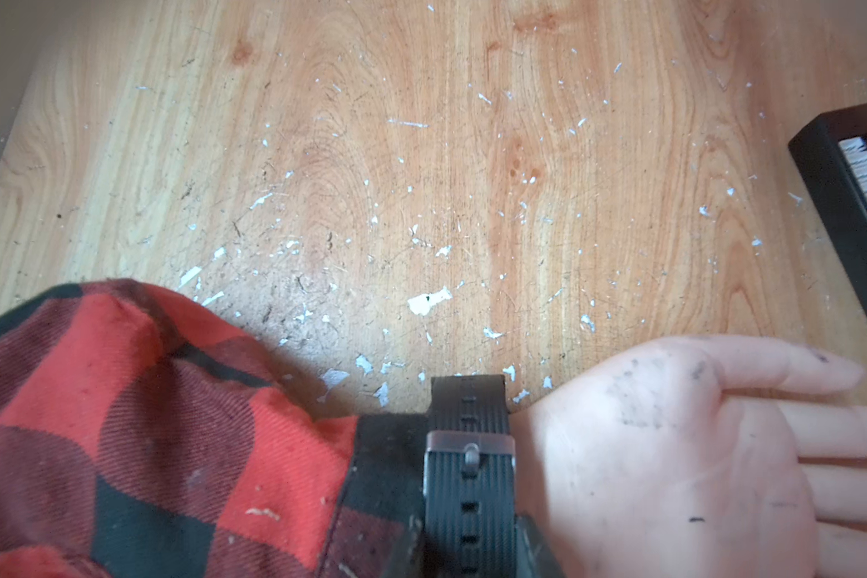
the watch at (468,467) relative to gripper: left: 0 cm, up: 2 cm and forward: 1 cm
